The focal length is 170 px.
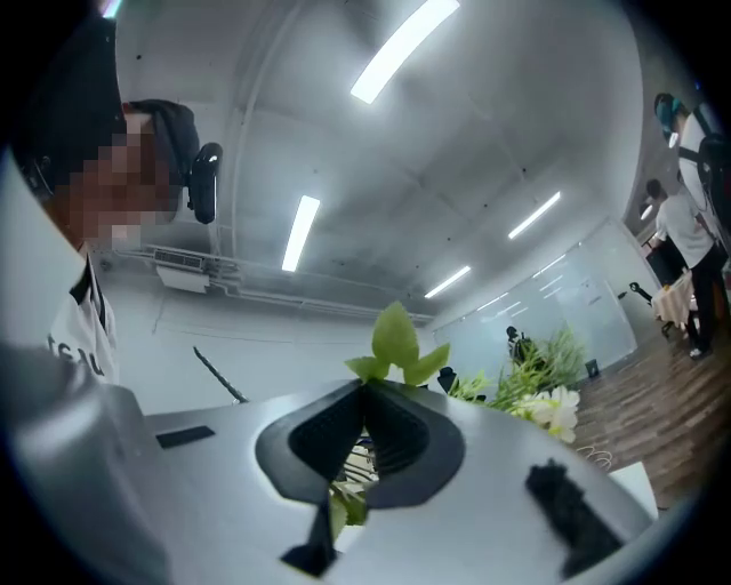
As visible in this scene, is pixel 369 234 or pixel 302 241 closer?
pixel 302 241

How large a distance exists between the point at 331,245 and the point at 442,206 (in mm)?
2202

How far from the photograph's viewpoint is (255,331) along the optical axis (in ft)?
8.86

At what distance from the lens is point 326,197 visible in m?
2.37

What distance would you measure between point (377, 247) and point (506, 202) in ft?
9.45

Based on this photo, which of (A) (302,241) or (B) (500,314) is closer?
(A) (302,241)

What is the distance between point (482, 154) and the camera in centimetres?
196.1

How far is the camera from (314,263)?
3.54 metres

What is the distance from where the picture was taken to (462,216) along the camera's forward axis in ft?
9.90

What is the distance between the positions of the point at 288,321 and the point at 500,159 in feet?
15.73

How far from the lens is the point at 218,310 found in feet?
8.24

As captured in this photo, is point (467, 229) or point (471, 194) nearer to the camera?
point (471, 194)

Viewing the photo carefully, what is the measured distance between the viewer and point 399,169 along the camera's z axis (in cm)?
216.7

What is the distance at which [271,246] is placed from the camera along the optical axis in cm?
284.4

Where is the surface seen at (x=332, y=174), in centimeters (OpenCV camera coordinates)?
(-48.3, -165.6, 208.3)

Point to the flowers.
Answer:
(396,343)

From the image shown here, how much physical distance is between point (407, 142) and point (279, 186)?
6.097 feet

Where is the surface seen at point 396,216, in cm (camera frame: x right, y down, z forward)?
(52.0, -137.2, 289.2)
